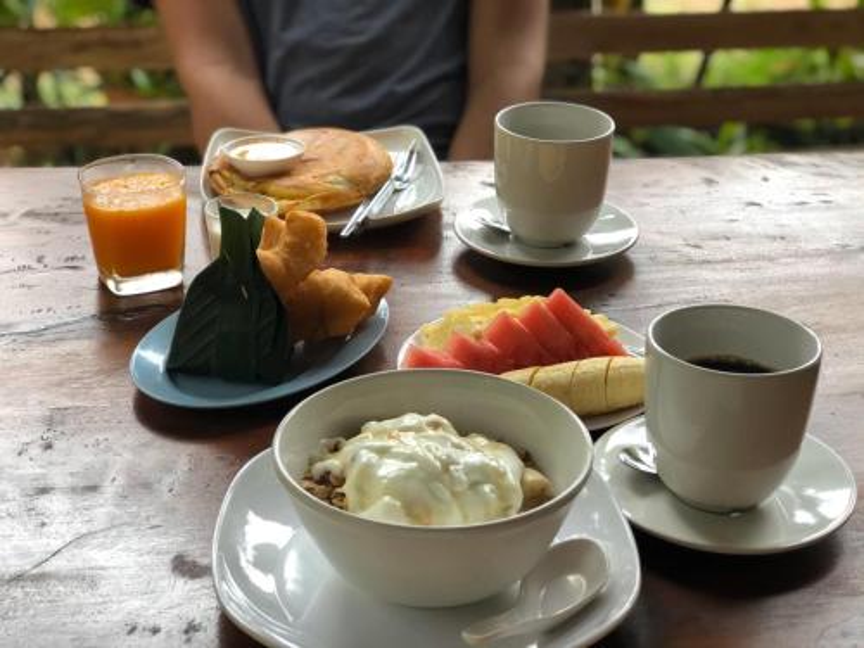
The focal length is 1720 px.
[request] Depth of the white oval plate seen at (590, 420) from the viewer?
a. 203.6 centimetres
b. 391.4 centimetres
c. 105.9 centimetres
d. 55.1 centimetres
[reply] c
[request] Depth of the white coffee cup seen at (726, 405) from the viewer?
a. 93.0 centimetres
b. 168.5 centimetres
[reply] a
[request] Depth of the plate with fruit seen at (541, 353) from the viewer?
a. 163.3 centimetres
b. 242.2 centimetres
c. 110.2 centimetres
d. 74.3 centimetres
[reply] c
[request] Depth of the spot at pixel (484, 534) from the viewer?
a. 84.7 centimetres
b. 168.4 centimetres
[reply] a
[request] Depth of the white ceramic dish seen at (436, 546) from the viewer?
a. 84.7 centimetres
b. 255.7 centimetres
c. 147.2 centimetres
d. 444.3 centimetres
[reply] a
